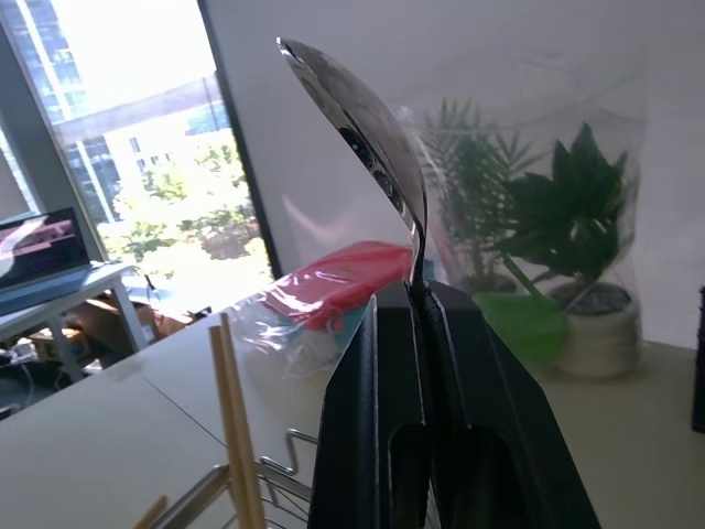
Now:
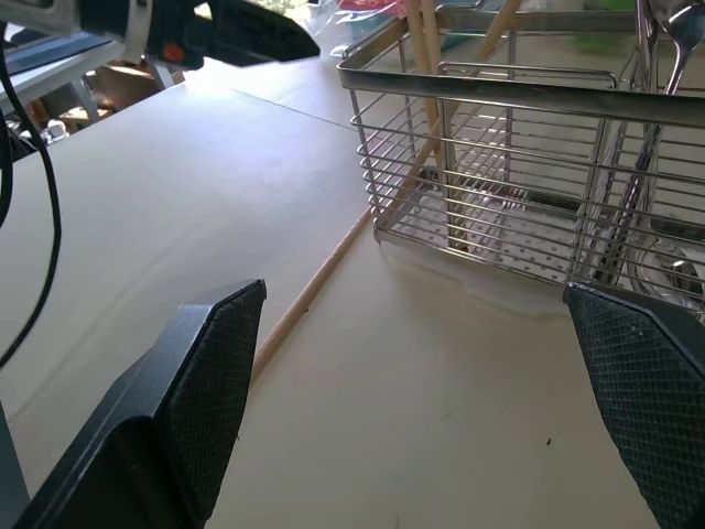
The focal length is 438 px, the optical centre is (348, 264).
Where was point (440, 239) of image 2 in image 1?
out of view
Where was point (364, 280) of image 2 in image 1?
out of view
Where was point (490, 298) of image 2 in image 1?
out of view
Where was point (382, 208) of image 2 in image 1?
out of view
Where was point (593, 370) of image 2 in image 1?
on the gripper
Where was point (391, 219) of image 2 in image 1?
out of view
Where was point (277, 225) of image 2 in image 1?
out of view
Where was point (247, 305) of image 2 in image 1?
on the gripper
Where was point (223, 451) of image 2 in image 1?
on the gripper
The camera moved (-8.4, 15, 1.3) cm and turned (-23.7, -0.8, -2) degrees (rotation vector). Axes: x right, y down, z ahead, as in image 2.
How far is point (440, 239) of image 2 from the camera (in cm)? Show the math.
Same point in image 1: out of view, so can't triangulate
Depth ≈ 32.5 cm
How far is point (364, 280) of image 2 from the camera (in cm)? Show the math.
Same point in image 1: out of view, so can't triangulate
Depth ≈ 31.8 cm
